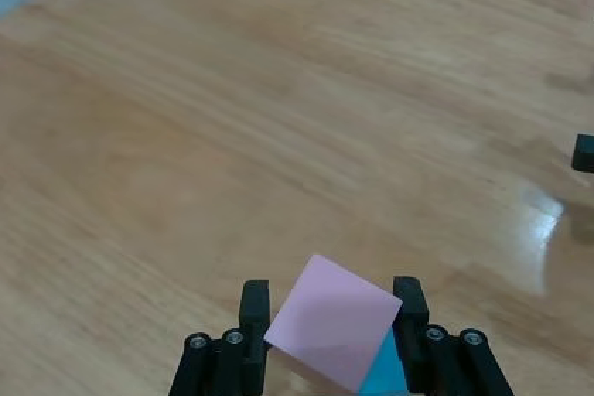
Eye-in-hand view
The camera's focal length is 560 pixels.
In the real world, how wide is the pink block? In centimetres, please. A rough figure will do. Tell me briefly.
3 cm, roughly.

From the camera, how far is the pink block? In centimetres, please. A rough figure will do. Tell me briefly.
The camera is 16 cm from the pink block.

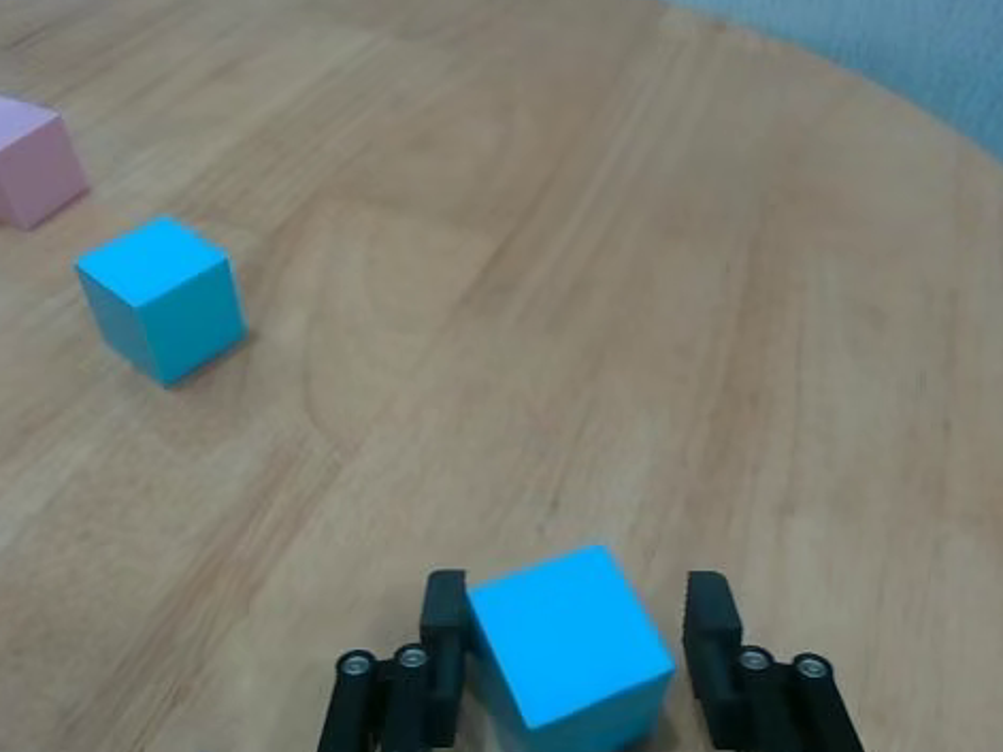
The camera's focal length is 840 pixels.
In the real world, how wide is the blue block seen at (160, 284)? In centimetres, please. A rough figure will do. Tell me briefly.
4 cm, roughly.

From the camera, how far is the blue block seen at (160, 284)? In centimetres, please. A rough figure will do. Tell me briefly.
The camera is 22 cm from the blue block seen at (160, 284).

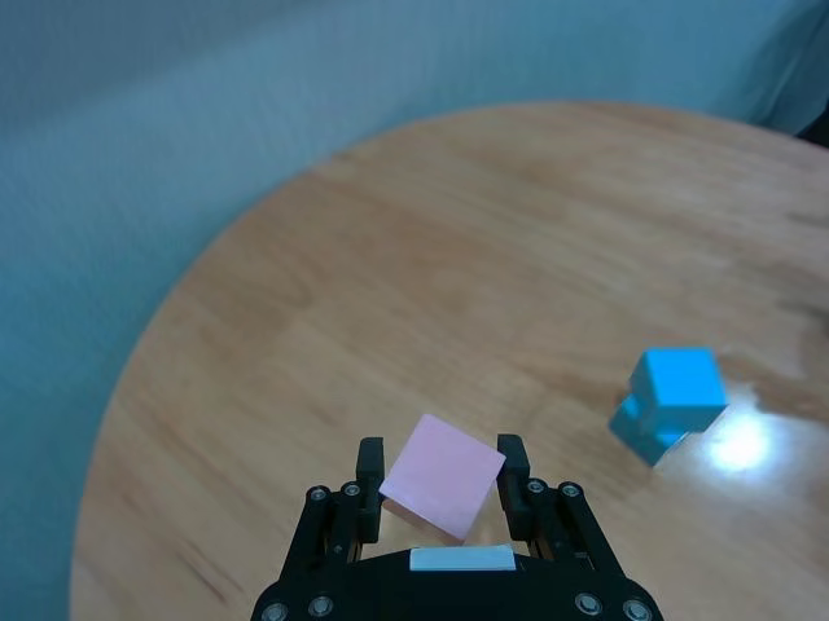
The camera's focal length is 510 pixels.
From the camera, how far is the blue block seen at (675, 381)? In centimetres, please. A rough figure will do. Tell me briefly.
The camera is 23 cm from the blue block seen at (675, 381).

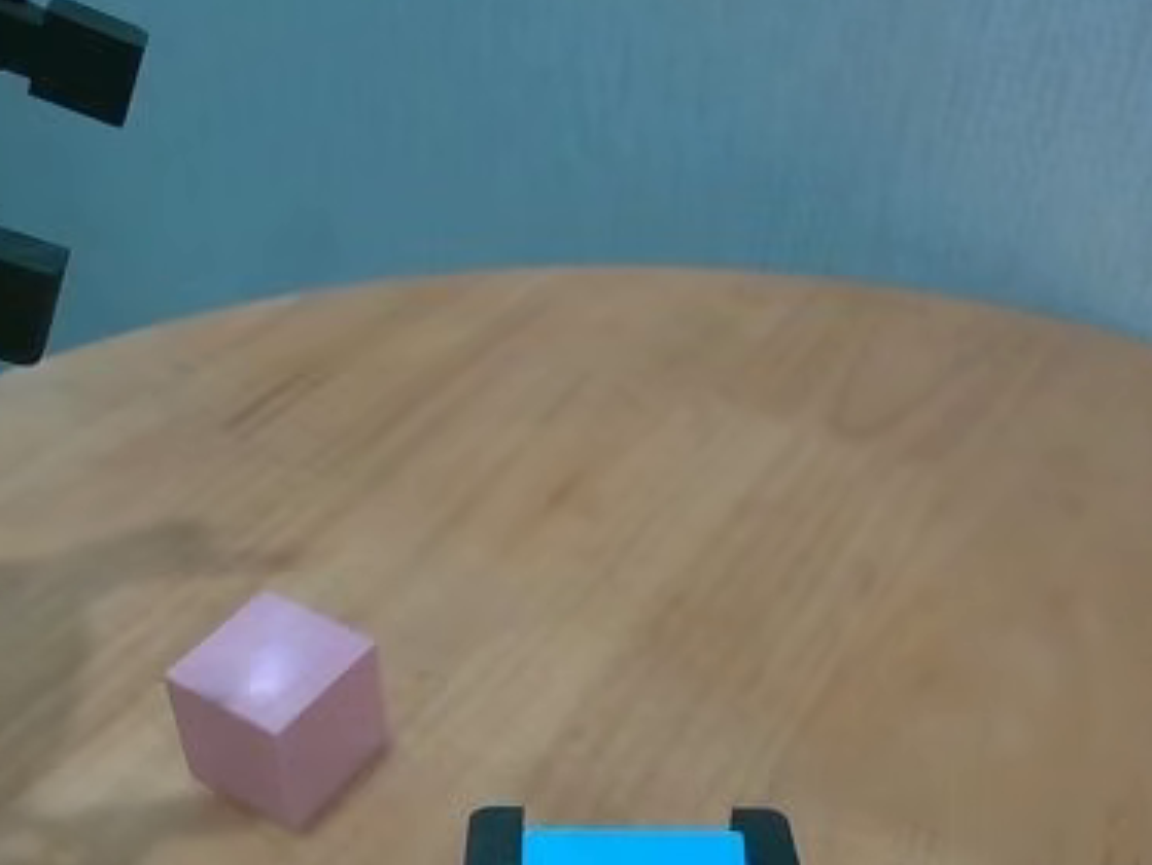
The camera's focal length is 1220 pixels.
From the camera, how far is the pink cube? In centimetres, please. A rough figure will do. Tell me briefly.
The camera is 23 cm from the pink cube.

